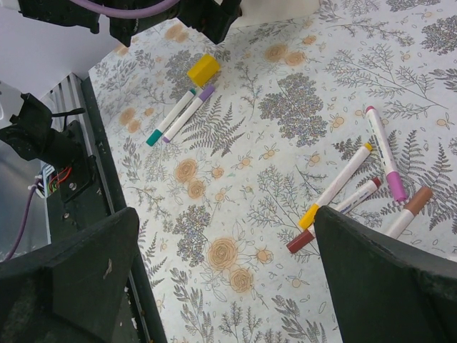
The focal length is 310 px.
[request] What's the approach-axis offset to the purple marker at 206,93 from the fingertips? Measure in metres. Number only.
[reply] 0.357
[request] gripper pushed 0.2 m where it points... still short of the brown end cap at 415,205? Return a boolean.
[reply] False
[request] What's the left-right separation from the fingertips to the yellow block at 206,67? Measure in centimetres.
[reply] left 3.5
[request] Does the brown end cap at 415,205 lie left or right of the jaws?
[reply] right
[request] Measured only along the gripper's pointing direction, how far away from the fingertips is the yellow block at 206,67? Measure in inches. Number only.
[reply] 15.5
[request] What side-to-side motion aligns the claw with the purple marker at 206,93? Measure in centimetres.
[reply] left 3.5
